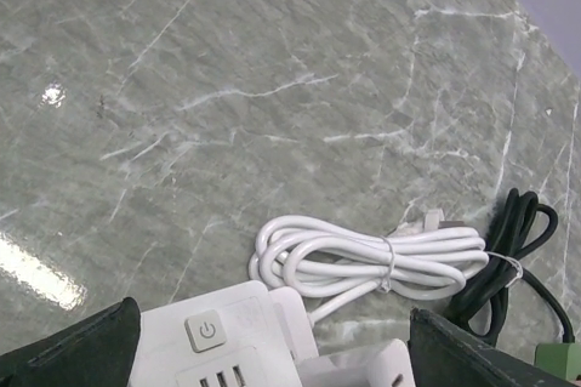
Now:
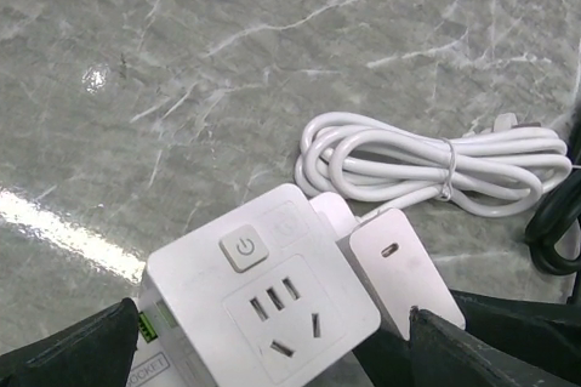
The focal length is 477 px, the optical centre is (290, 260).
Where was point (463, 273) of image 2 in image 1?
[388, 337]
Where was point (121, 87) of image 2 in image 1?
[96, 126]
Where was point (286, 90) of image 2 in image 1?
[249, 151]
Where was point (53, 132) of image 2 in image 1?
[24, 158]
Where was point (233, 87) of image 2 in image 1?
[201, 142]
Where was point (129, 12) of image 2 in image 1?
[114, 59]
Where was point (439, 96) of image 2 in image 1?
[383, 175]
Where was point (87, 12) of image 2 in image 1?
[75, 53]
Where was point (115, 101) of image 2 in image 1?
[89, 138]
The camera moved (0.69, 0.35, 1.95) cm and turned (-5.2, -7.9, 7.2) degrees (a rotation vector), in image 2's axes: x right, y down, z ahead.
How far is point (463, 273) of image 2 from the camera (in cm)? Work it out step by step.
Match in image 1: (388, 337)
Lens distortion: small
Corrected for the turn = (388, 337) rotated by (5.2, 7.9, -7.2) degrees = (464, 278)
Disparity in y = 278 - 273 = 5 px, too small to triangulate
Depth ≈ 29.5 cm
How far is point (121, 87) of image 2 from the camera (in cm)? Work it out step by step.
Match in image 1: (96, 126)
Lens distortion: small
Corrected for the turn = (96, 126) rotated by (5.2, 7.9, -7.2) degrees = (147, 107)
Disparity in x = 147 - 121 = 26 px
Pixels from centre = 147 - 290 = -143 px
Depth = (focal length * move right - pixels from centre * move ahead) / disparity = (477 * 0.69 - (-143) * 1.95) / 26 = (329.13 - (-278.85)) / 26 = 607.98 / 26 = 23.4 cm
